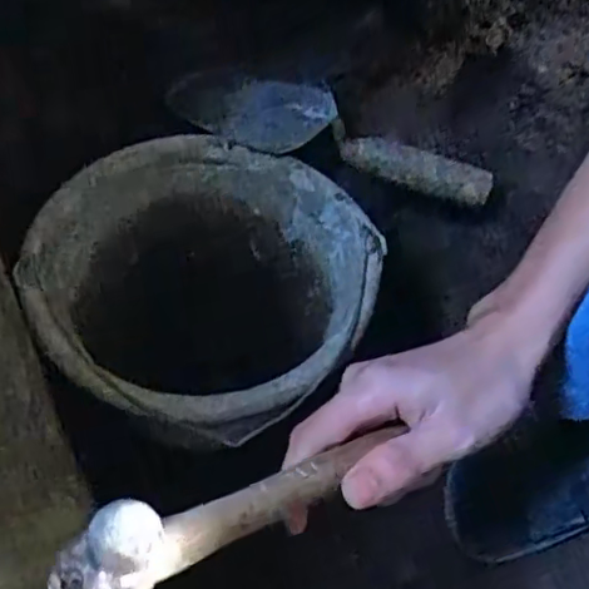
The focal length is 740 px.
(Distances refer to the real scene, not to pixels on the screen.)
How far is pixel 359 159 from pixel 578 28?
0.640ft

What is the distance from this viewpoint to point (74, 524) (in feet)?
1.443

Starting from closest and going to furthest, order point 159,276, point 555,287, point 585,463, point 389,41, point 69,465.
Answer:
1. point 555,287
2. point 69,465
3. point 585,463
4. point 389,41
5. point 159,276

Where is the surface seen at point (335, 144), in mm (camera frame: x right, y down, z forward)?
(34, -124, 622)

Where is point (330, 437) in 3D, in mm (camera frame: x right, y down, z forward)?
(16, 66, 340)

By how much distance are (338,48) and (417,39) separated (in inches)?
2.56

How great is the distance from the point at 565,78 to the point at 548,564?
15.40 inches

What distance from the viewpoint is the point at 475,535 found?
0.566 meters

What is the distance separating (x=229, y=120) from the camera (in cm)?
60.5

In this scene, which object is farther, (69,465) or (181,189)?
(181,189)

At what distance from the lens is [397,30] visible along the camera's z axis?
58.9 cm

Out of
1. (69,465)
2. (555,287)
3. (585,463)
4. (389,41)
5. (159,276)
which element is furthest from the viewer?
(159,276)

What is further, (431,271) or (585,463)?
(431,271)

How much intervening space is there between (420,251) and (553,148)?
141 mm

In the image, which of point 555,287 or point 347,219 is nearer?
point 555,287

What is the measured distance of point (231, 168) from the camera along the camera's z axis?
1.976 feet

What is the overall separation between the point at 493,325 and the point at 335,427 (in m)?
0.106

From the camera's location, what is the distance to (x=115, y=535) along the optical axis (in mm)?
217

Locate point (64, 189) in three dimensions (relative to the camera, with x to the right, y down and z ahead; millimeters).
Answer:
(-171, -78, 553)

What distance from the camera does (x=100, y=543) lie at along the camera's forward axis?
21.8 cm

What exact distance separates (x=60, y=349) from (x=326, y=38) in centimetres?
30.7

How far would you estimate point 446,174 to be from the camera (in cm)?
63.9

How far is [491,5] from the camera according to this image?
0.587m
